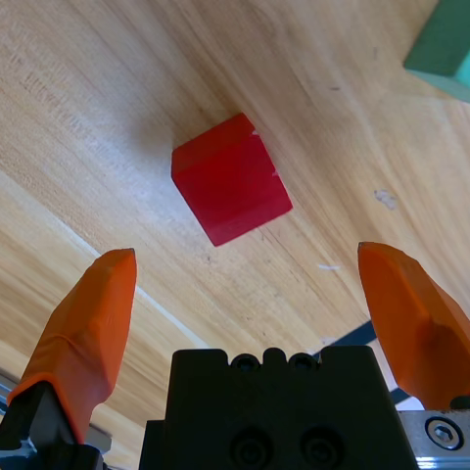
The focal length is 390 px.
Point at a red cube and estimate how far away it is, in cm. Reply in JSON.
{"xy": [226, 176], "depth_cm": 15.9}
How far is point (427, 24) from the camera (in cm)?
17.6
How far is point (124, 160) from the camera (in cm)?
19.3
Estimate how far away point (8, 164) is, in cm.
18.8
